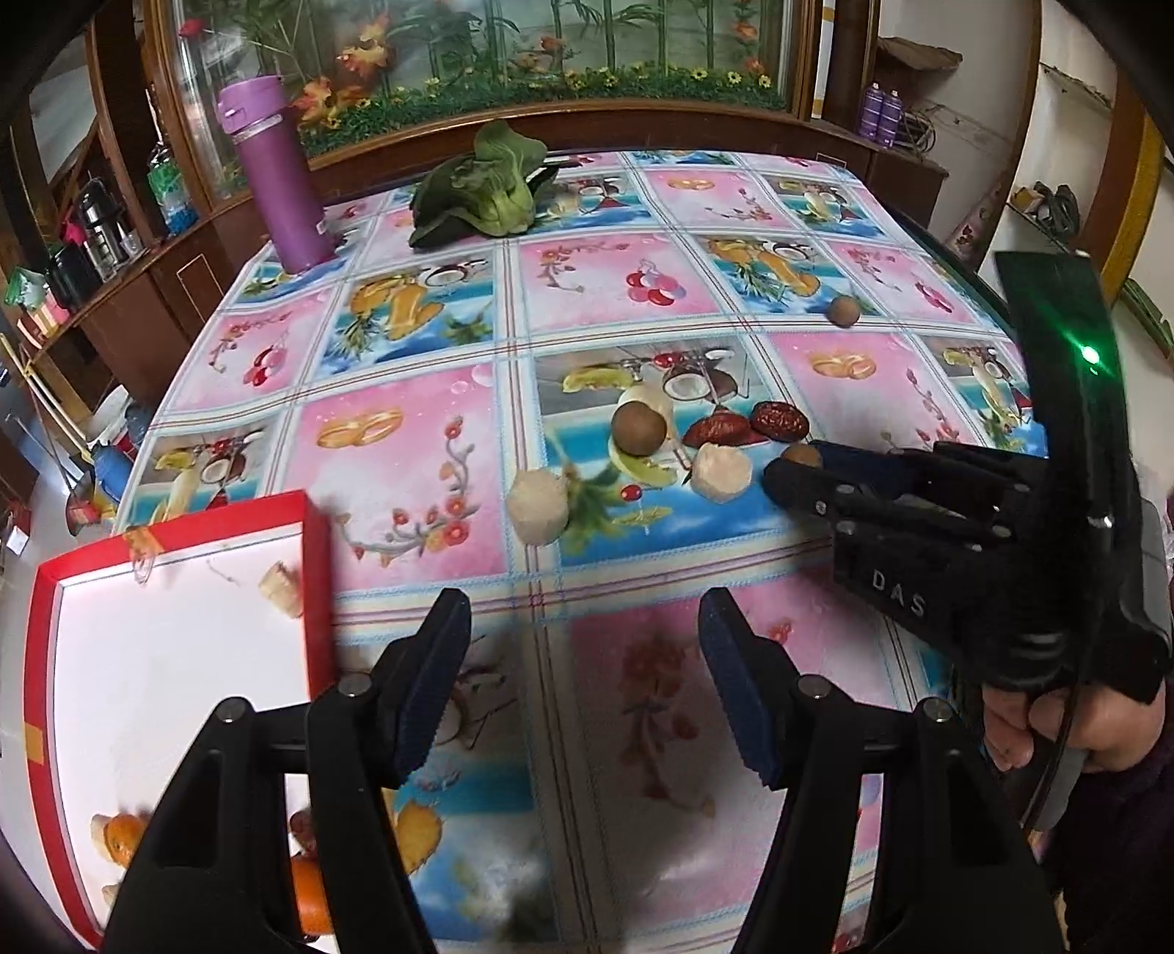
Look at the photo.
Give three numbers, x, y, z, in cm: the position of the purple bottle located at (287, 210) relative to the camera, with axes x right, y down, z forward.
(-28.1, -26.1, 30.2)
